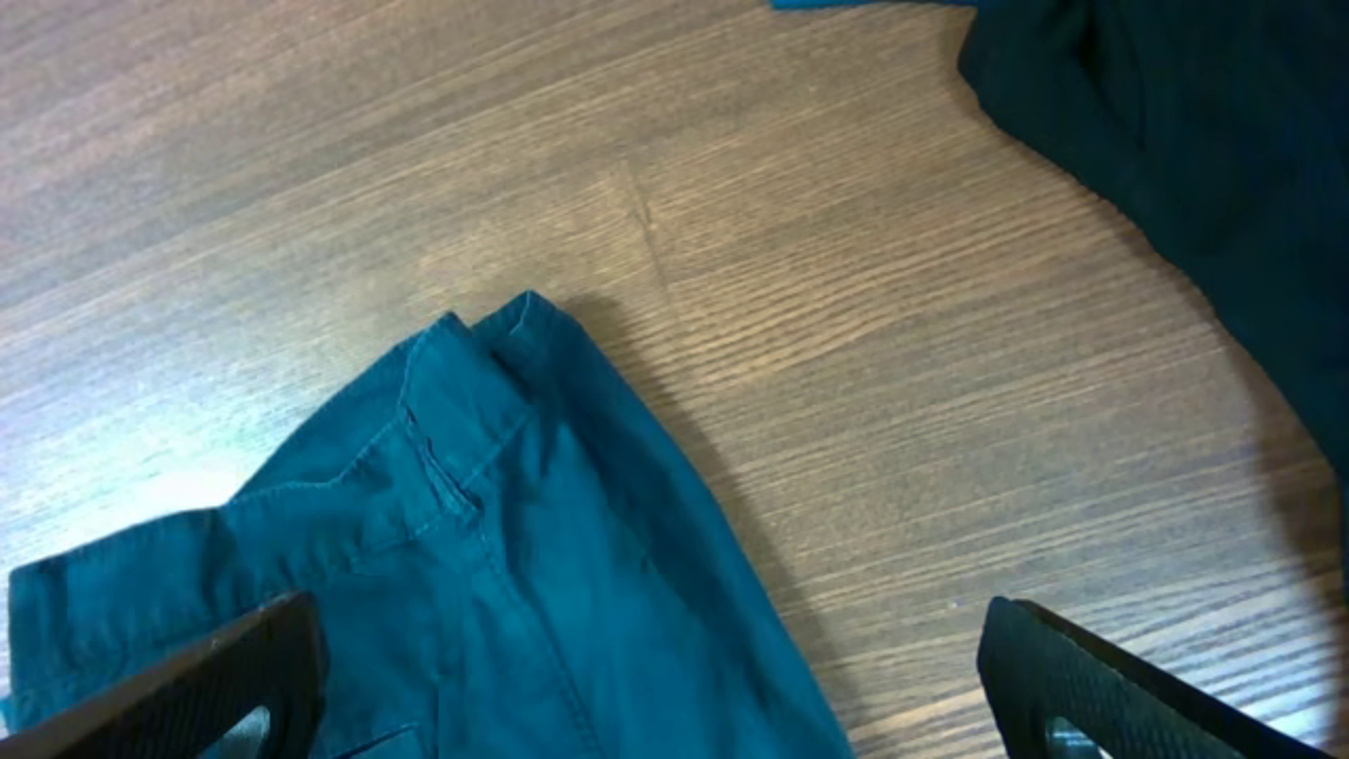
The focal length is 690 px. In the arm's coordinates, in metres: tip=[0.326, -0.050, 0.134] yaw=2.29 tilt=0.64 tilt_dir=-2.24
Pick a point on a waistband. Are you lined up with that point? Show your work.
Waistband: at (133, 593)
Going straight down, the gripper lands at: (722, 561)
Offset right in the picture ~ -0.221 m
Offset up in the picture ~ -0.016 m
Picture right, in the arm's axes = (cos(yaw), sin(yaw)) = (cos(2.29), sin(2.29)) = (-0.659, 0.752)
Picture up, in the arm's axes = (-sin(yaw), cos(yaw)) = (-0.752, -0.659)
Move = offset right * picture right + offset up * picture up = -0.221 * (-0.659, 0.752) + (-0.016) * (-0.752, -0.659) = (0.158, -0.156) m
Goal = tip + move = (0.326, -0.050) + (0.158, -0.156) = (0.484, -0.206) m
Length of the move = sqrt(0.158**2 + (-0.156)**2) = 0.222 m
Lined up (within 0.02 m)? 0.222 >= 0.02, so no
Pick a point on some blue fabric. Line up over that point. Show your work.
Blue fabric: at (485, 509)
Going straight down, the gripper lands at: (722, 561)
Offset right in the picture ~ -0.083 m
Offset up in the picture ~ 0.017 m
Picture right, in the arm's axes = (cos(yaw), sin(yaw)) = (cos(2.29), sin(2.29)) = (-0.659, 0.752)
Picture up, in the arm's axes = (-sin(yaw), cos(yaw)) = (-0.752, -0.659)
Move = offset right * picture right + offset up * picture up = -0.083 * (-0.659, 0.752) + 0.017 * (-0.752, -0.659) = (0.042, -0.074) m
Goal = tip + move = (0.326, -0.050) + (0.042, -0.074) = (0.368, -0.124) m
Length of the move = sqrt(0.042**2 + (-0.074)**2) = 0.085 m
Lined up before moving (within 0.02 m)? 0.085 >= 0.02, so no
